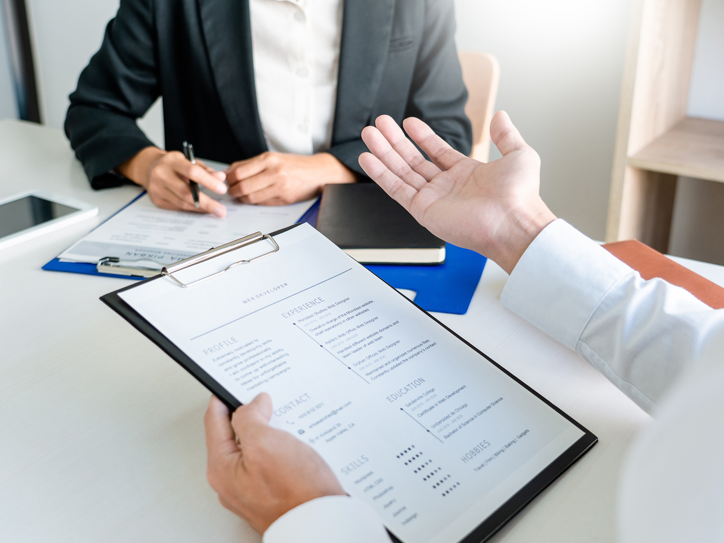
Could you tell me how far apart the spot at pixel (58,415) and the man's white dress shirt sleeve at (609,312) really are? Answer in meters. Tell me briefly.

It comes to 0.520 m.

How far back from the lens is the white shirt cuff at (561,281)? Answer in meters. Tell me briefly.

Maybe 0.808 m.

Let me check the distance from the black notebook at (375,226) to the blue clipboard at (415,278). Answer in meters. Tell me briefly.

Close to 0.101 m.

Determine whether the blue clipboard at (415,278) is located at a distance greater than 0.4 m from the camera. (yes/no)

Yes

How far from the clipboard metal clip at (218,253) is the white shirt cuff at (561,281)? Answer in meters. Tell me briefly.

Straight line: 0.326 m.

